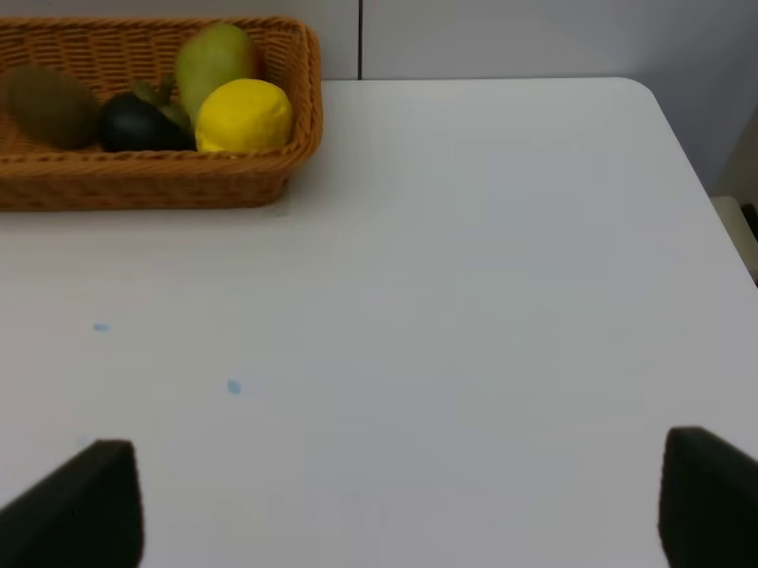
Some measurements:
Sideways adjustment for the tan basket @ x=154, y=178?
A: 16 cm left B: 16 cm right

A

what's the forward distance to the tan basket @ x=154, y=178 from the fingertips along the gripper's pointing direction
A: 173 cm B: 38 cm C: 81 cm

B

